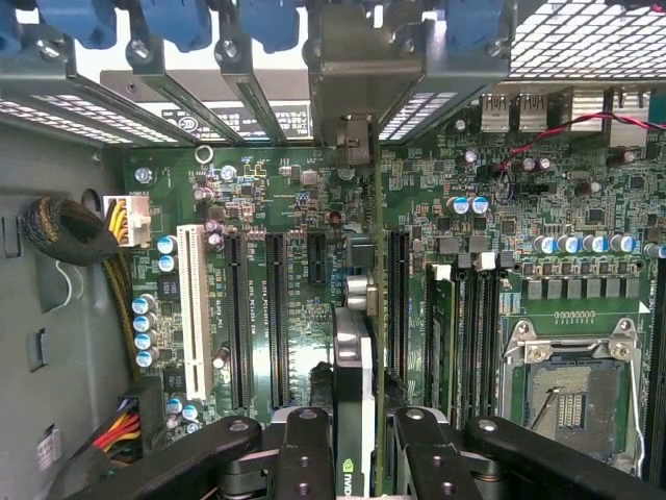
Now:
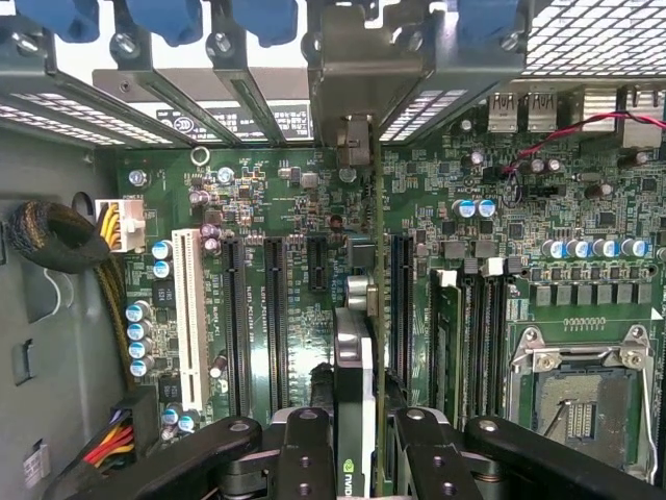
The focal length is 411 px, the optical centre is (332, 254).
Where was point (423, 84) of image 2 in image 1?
[415, 87]
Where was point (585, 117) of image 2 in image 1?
[573, 117]
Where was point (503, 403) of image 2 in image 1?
[496, 394]
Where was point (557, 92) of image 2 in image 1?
[547, 93]
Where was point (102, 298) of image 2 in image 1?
[109, 291]
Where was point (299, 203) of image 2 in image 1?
[299, 200]
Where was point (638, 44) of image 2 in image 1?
[620, 49]
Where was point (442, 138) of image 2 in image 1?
[437, 137]
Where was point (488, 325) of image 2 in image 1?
[481, 318]
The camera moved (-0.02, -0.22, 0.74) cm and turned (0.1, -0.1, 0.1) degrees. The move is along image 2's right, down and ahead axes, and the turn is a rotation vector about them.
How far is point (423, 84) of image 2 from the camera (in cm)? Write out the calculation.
Match in image 1: (415, 87)
Lens distortion: small
Without the rotation = (415, 87) rotated by (-0.1, 0.1, -0.1) degrees = (415, 88)
Parallax in x = 415 - 423 = -8 px, too small to triangulate
Estimated depth ≈ 9.8 cm
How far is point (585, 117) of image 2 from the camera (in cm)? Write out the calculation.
Match in image 1: (573, 117)
Lens distortion: small
Without the rotation = (573, 117) rotated by (-0.1, 0.1, -0.1) degrees = (574, 117)
Parallax in x = 574 - 585 = -11 px
Pixels from centre = 574 - 332 = 242 px
Depth = (focal length * move right - pixels from centre * move ahead) / parallax = (411 * (-0.02) - 242 * 0.74) / (-11) = (-8.22 - 179.08) / (-11) = -187.3 / (-11) = 17.0 cm
